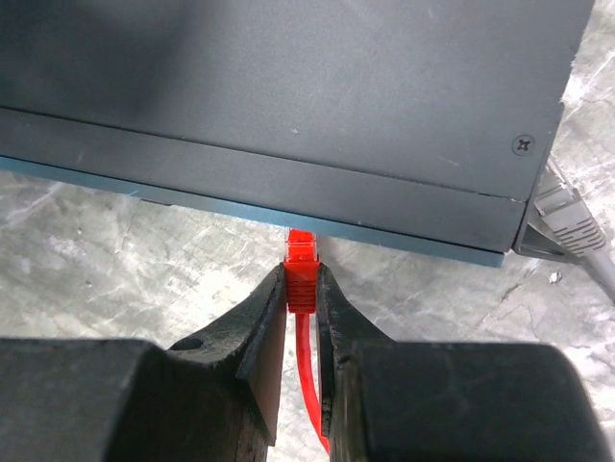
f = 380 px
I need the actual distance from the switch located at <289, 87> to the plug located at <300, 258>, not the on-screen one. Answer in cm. 6.2 cm
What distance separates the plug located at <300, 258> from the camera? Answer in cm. 14.0 cm
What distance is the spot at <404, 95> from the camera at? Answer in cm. 10.0 cm
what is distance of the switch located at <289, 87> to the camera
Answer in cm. 10.4 cm
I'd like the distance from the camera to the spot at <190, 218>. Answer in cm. 16.6 cm
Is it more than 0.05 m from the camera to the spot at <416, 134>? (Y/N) Y
